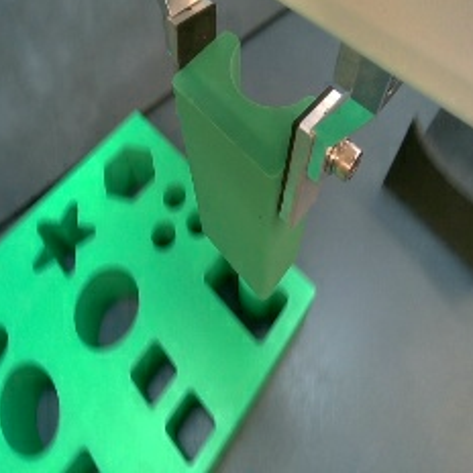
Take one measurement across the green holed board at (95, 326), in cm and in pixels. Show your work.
True size ~ 23.0 cm
Endpoints: (5, 237), (221, 451)
Apparent size = sqrt((221 - 5)**2 + (451 - 237)**2) = 304 px
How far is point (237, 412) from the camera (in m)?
0.217
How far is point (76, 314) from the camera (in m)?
0.256
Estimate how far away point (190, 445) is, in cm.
25.2
